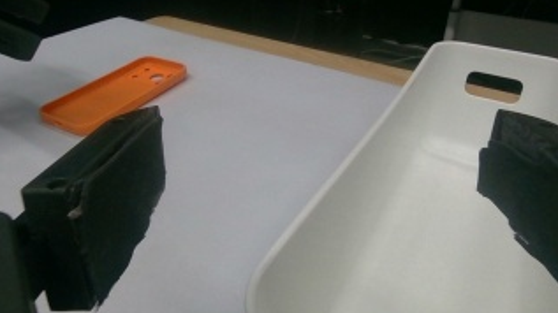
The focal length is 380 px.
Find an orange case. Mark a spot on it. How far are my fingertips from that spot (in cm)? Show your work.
Where the fingertips would meet: pixel (314, 128), depth ≈ 11.2 cm
Orange case: pixel (115, 95), depth ≈ 42.0 cm
Ahead = object depth - fingertip depth = 42.0 - 11.2 = 30.8 cm
Right of the fingertips ≈ -19.5 cm
Down from the fingertips ≈ -1.8 cm
Total distance = √(ahead² + right² + down²) = √(30.8² + (-19.5)² + (-1.8)²) = 36.5 cm
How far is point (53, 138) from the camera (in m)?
0.353
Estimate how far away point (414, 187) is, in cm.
29.5
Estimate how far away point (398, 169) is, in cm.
27.8
